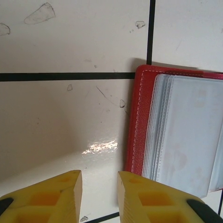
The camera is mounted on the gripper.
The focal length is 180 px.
[request] Tell me the horizontal and vertical moves to align the end effector with the card holder at (181, 135).
(A) left 2.3 inches and up 0.1 inches
(B) right 2.3 inches and up 0.1 inches
[reply] (B) right 2.3 inches and up 0.1 inches
[request] From the fingertips, how far forward (along the gripper axis) is the card holder at (181, 135)?
(A) 1.5 inches
(B) 0.9 inches
(C) 0.5 inches
[reply] (A) 1.5 inches
